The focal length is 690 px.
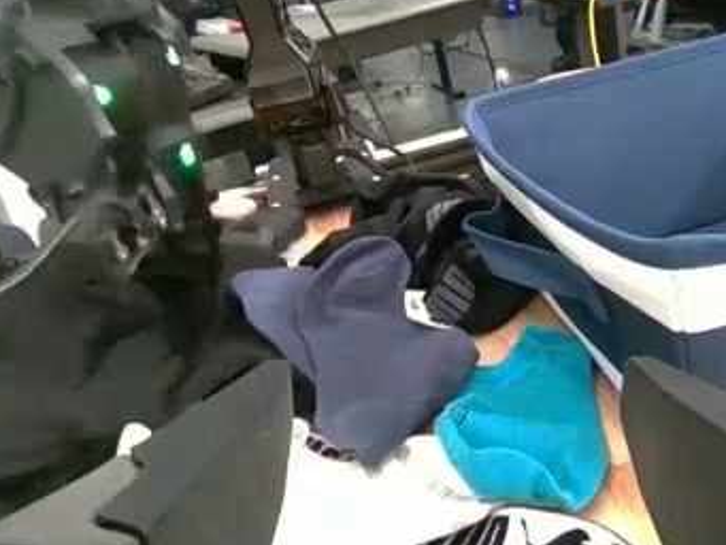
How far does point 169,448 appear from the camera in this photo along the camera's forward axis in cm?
7.6

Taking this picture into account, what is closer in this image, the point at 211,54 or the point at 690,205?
the point at 690,205

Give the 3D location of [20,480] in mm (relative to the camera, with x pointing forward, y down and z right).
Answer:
(371, 109, -179)

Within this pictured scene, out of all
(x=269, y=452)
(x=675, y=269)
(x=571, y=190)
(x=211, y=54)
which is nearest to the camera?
(x=269, y=452)

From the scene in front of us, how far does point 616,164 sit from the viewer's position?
465 millimetres

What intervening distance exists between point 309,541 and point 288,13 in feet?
1.756

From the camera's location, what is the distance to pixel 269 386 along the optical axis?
0.095 meters

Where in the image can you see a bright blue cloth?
(529, 418)

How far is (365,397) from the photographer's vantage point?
38.3 centimetres

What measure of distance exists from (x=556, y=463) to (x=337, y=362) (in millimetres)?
154

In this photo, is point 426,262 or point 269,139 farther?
point 269,139

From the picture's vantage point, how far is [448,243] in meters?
0.469

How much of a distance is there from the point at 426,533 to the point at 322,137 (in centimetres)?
51.9

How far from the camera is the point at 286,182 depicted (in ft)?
2.518

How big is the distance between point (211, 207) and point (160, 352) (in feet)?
0.344

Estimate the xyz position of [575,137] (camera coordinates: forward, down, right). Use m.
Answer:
(0.456, -0.091, 0.144)

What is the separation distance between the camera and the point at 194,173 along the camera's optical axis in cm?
43.8

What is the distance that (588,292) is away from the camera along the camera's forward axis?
0.296 meters
